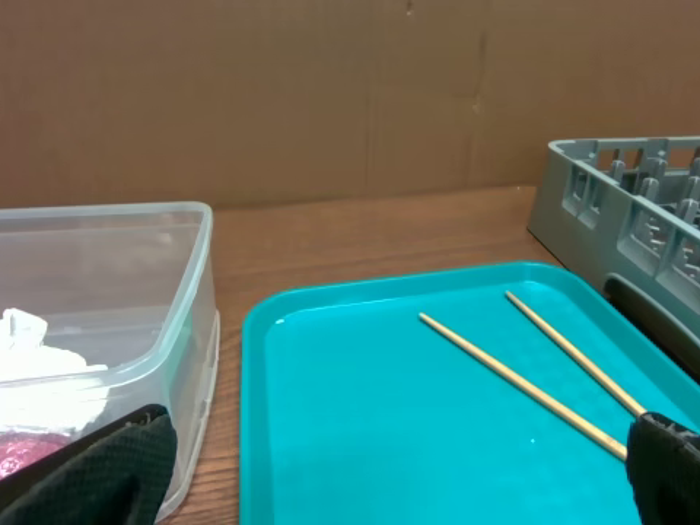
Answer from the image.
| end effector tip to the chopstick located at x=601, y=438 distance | 0.25 m |
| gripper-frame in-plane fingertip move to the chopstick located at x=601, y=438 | right 0.13 m, then down 0.16 m |
